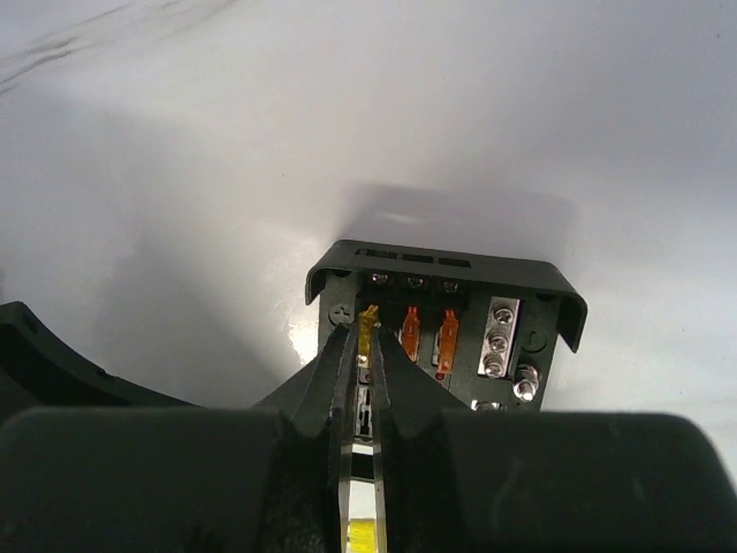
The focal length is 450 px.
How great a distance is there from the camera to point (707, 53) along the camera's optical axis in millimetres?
139

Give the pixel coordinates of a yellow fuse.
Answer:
[369,319]

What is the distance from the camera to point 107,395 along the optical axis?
0.167 meters

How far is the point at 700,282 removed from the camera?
0.162 meters

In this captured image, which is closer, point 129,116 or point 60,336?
point 129,116

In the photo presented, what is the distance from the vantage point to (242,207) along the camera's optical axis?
0.179 metres

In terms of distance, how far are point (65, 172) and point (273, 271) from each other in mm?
96

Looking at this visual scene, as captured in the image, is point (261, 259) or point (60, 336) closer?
point (261, 259)

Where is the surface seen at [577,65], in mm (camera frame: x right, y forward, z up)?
(67, 145, 69)

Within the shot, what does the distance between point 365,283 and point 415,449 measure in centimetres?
11.8

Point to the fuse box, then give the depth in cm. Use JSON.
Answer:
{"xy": [508, 287], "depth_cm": 14.6}

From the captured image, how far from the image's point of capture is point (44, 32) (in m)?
0.168

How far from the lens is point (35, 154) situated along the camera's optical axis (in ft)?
0.608

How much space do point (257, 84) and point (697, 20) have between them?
0.470 ft

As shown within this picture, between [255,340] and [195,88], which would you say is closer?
[195,88]

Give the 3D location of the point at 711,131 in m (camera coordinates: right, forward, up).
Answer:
(0.110, 0.145, 0.048)

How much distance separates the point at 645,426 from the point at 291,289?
0.537 feet

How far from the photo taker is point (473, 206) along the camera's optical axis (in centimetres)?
16.5

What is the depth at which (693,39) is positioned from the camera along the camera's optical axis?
13.8 centimetres
